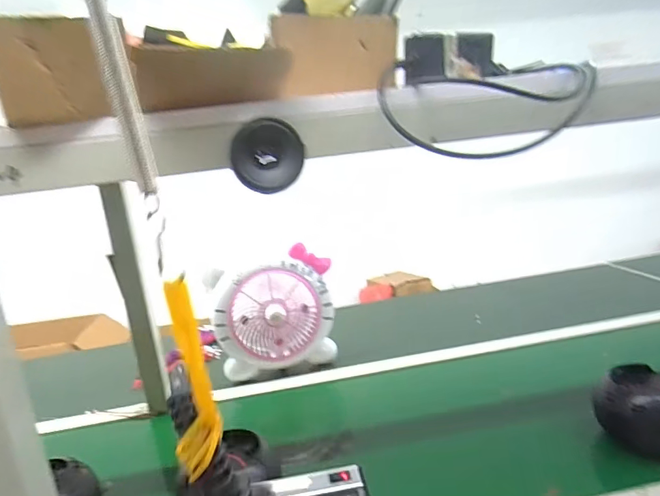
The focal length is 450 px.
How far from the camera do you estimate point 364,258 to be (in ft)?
8.794

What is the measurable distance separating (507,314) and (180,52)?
129.1 cm

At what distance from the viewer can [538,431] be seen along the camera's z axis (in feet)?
2.494

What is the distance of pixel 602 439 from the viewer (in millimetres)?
662

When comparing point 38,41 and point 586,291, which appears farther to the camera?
point 586,291

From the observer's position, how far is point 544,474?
0.744 m

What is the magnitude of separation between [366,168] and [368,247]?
0.463m

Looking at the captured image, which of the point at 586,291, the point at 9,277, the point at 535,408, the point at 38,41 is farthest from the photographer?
the point at 9,277

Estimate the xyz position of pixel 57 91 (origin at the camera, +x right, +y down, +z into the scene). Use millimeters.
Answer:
(-228, -131, 379)

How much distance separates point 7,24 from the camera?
35.1cm

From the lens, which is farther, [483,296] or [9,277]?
[9,277]

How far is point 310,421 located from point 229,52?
87.2cm

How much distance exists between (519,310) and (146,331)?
1.059 m

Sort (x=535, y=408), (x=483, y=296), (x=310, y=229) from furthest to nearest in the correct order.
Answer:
(x=310, y=229), (x=483, y=296), (x=535, y=408)

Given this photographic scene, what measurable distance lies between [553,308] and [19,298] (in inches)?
77.62

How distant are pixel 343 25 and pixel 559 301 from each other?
3.671 feet

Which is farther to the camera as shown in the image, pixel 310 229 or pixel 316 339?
pixel 310 229

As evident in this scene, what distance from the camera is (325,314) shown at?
3.275 ft

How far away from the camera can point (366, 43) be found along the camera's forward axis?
1.555ft

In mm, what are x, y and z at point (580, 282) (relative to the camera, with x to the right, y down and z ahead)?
(697, 97, 1259)

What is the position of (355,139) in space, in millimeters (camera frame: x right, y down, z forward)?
(25, -105, 435)

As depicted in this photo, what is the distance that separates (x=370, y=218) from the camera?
2.628 meters

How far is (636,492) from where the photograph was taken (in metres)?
0.551
